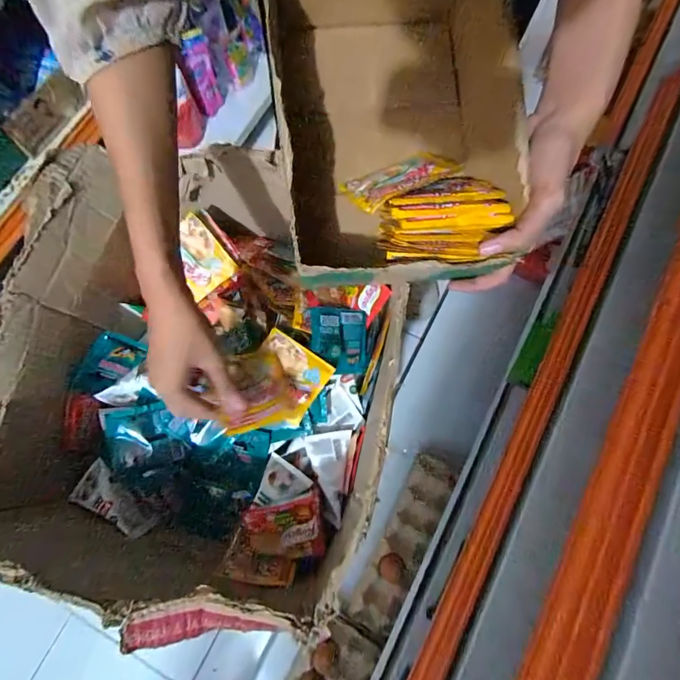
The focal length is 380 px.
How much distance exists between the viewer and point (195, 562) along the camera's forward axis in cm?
44.0

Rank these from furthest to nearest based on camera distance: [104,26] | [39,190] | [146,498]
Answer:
[146,498] > [39,190] > [104,26]

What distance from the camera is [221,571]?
16.97 inches

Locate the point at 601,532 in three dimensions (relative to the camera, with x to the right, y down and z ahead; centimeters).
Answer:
(14.5, 10.7, 21.3)

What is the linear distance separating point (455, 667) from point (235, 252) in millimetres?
473

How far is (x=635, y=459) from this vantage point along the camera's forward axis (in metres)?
0.22

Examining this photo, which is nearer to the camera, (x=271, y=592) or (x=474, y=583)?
(x=474, y=583)

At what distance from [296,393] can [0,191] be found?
0.65m

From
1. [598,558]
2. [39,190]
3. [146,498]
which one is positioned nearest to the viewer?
[598,558]

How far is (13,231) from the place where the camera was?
2.203 ft

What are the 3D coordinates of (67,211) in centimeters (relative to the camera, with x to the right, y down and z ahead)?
(-28.6, -13.5, 40.1)

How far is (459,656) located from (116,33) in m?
0.52

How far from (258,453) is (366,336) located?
195 mm

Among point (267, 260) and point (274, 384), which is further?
point (267, 260)

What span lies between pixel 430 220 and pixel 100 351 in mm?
399

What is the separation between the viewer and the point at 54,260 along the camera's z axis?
39.5 centimetres

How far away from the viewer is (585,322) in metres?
0.38

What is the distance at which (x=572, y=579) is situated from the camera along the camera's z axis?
0.21 m

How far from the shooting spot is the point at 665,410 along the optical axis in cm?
21.8

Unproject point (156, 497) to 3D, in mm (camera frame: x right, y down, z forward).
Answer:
(-217, 186, 453)

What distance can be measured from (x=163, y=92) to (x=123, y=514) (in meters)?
0.43

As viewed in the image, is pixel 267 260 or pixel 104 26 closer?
pixel 104 26

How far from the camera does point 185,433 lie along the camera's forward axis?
1.516 ft
